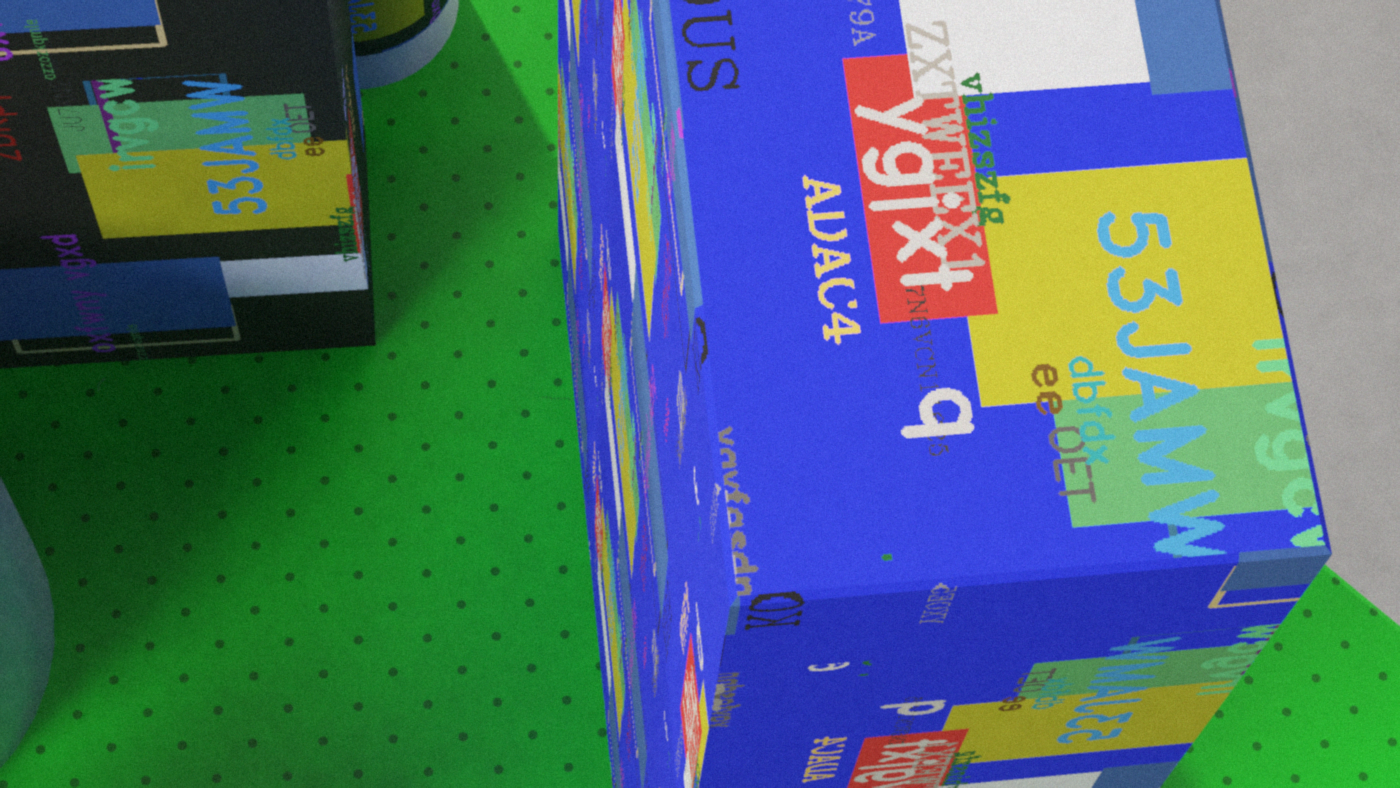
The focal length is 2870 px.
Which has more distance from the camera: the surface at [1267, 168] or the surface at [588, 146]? The surface at [1267, 168] is the more distant one.
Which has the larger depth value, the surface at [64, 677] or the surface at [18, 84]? That's the surface at [64, 677].
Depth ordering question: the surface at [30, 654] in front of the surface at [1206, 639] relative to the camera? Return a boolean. False
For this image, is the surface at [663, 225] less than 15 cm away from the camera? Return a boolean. False
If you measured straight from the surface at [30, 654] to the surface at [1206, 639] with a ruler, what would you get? It's about 32.4 cm.
